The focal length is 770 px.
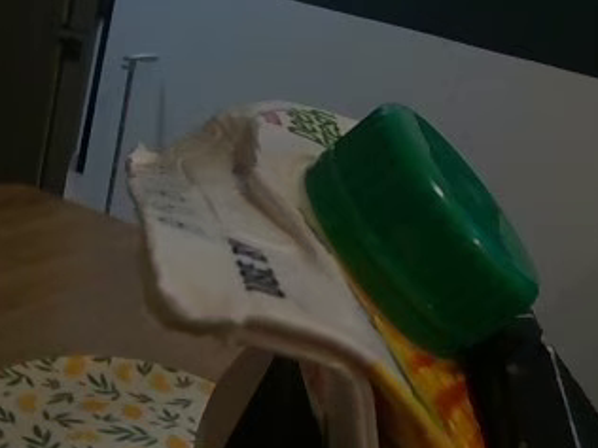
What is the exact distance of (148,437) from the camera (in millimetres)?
442

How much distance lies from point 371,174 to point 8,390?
0.43 metres

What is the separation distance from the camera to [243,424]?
0.07m

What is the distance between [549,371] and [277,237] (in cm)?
3.1

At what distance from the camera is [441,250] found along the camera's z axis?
0.230ft

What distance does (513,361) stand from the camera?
7.5 centimetres

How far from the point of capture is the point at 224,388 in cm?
9.3

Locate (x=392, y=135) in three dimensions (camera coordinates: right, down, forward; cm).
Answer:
(0.9, -0.9, 7.5)

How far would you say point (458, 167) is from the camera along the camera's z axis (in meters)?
0.08

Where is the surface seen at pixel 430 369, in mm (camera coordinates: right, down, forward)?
(12, 13, 69)

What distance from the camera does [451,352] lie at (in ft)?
0.24

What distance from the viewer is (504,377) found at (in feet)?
0.24

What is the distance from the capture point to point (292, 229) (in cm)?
7.1

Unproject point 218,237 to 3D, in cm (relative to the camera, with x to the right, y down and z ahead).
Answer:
(-0.6, 0.1, 6.4)

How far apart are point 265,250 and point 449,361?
2.2cm
